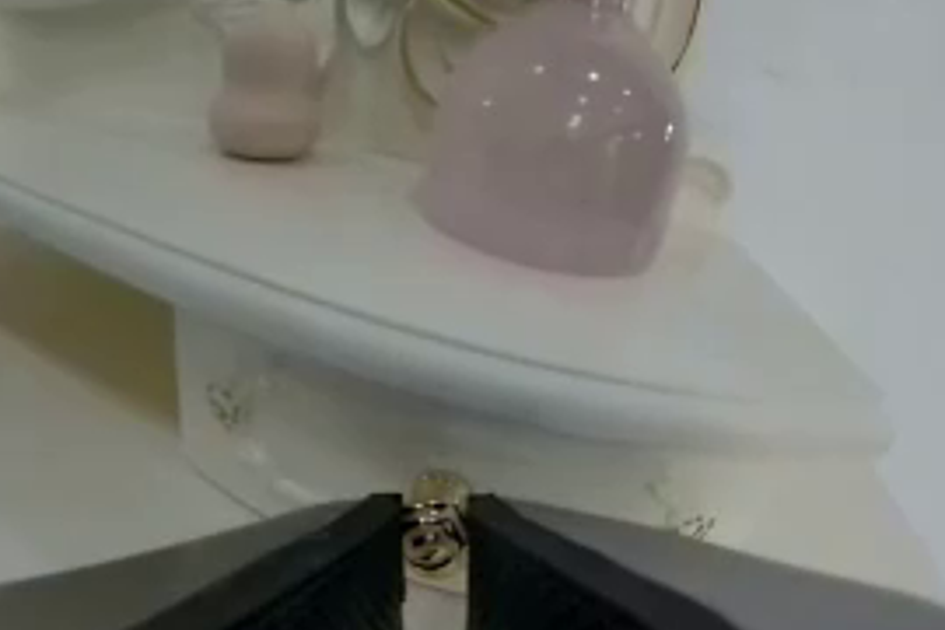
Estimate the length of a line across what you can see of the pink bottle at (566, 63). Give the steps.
True span: about 5.9 cm
Endpoints: (481, 40), (677, 94)
Apparent span = sqrt((677 - 481)^2 + (94 - 40)^2) = 203 px
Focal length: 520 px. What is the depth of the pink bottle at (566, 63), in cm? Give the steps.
Depth = focal length * true span / apparent span = 520 * 5.9 / 203 = 15.1 cm
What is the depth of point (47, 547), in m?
0.122
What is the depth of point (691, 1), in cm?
17.7
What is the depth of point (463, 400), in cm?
9.9
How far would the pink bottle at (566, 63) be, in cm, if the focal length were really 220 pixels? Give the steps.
Depth = focal length * true span / apparent span = 220 * 5.9 / 203 = 6.4 cm
